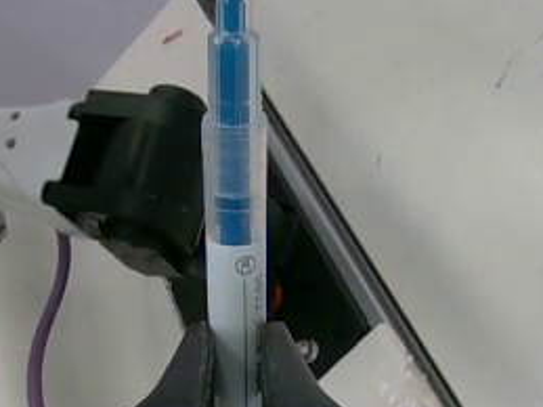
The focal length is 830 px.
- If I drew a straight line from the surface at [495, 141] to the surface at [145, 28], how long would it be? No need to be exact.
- 38 cm.
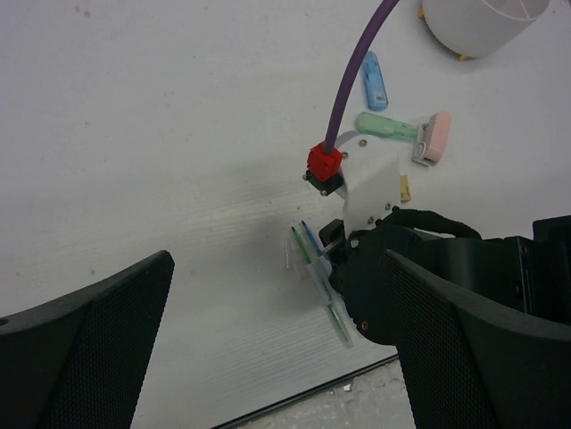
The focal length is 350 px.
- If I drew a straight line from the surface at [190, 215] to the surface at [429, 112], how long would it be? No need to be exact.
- 35 cm.
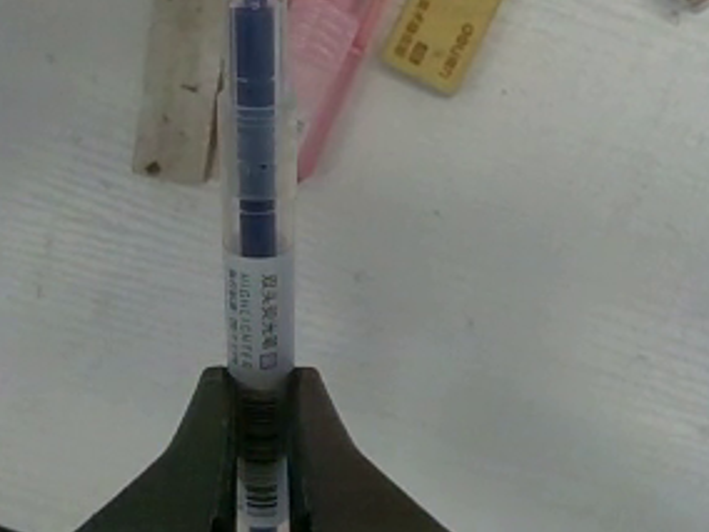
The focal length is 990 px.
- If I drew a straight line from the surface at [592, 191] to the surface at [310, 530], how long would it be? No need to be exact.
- 20 cm.
